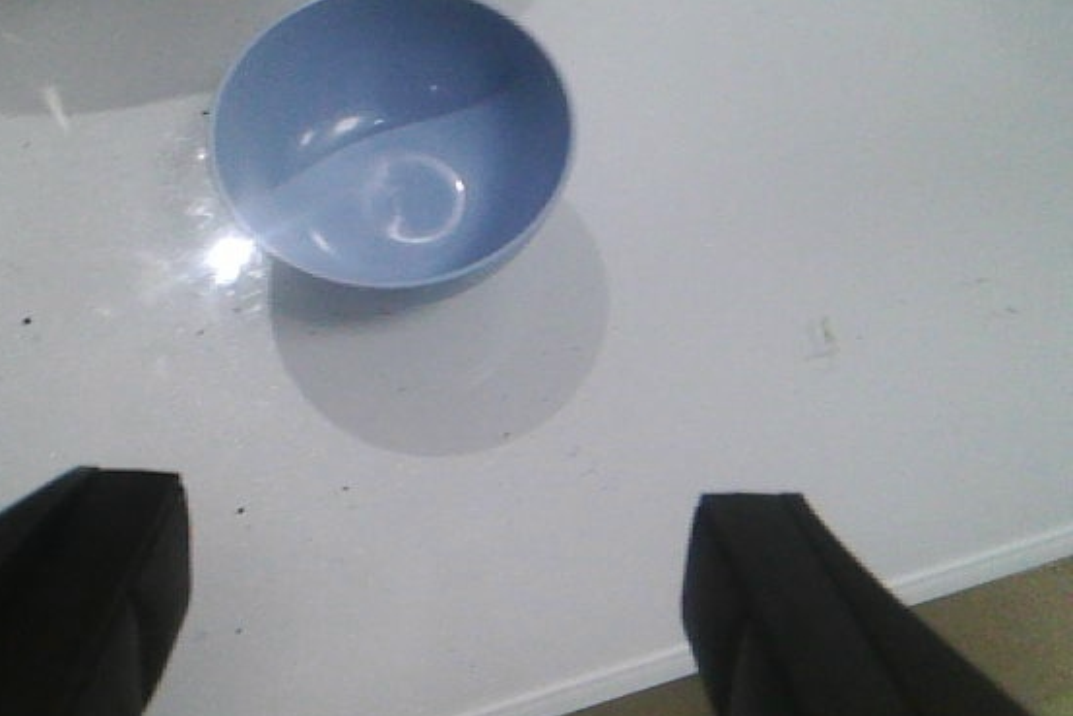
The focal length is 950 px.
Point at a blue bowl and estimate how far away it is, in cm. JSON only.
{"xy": [394, 127], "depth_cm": 40.9}
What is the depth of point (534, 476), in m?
0.353
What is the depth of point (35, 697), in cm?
7.6
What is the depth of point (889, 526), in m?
0.348
